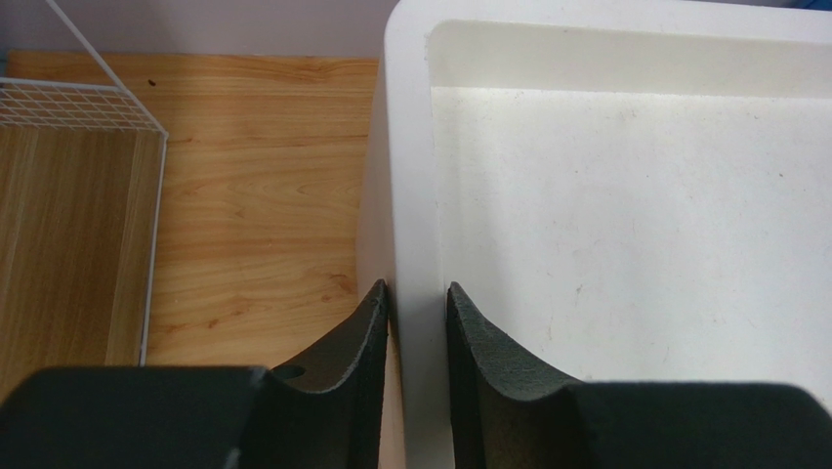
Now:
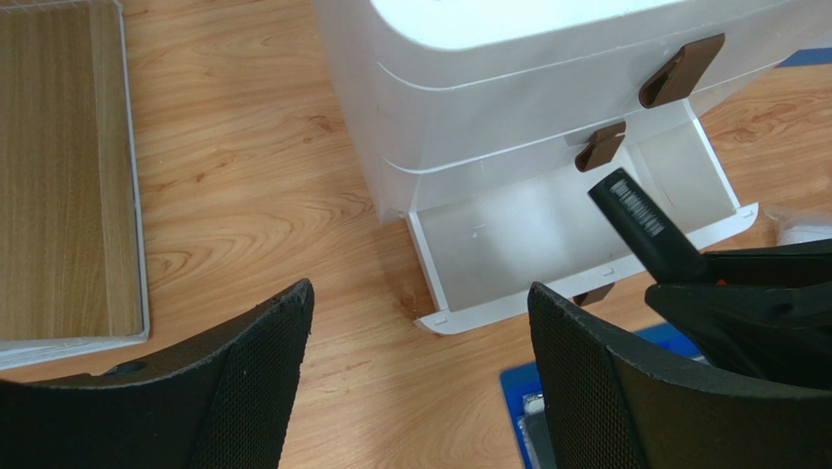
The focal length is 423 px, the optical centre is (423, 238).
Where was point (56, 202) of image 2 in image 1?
[61, 337]
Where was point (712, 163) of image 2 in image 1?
hidden
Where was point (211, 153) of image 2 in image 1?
[228, 299]
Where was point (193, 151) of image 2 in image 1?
[211, 295]
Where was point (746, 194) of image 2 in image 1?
hidden
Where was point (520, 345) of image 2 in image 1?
out of view
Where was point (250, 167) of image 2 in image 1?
[264, 319]
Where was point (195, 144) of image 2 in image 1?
[214, 287]
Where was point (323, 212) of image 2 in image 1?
hidden
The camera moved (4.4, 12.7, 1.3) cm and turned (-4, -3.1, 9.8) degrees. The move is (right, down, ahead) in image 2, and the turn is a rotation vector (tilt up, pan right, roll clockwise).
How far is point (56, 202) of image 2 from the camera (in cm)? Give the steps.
In image 1: (61, 337)
Lens distortion: small
Without the rotation = (61, 337) rotated by (4, 3.1, -9.8) degrees = (123, 357)
Parallax in y = 357 - 202 = 155 px
Pixels from centre = 357 - 238 = 119 px
Depth = (focal length · move down - pixels from centre · move ahead) / parallax = (423 · 12.7 - 119 · 1.3) / 155 = (5372.1 - 154.7) / 155 = 5217.4 / 155 = 33.7 cm
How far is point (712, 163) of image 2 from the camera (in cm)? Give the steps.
In image 1: hidden, so can't triangulate
Depth by eye ≈ 31.9 cm
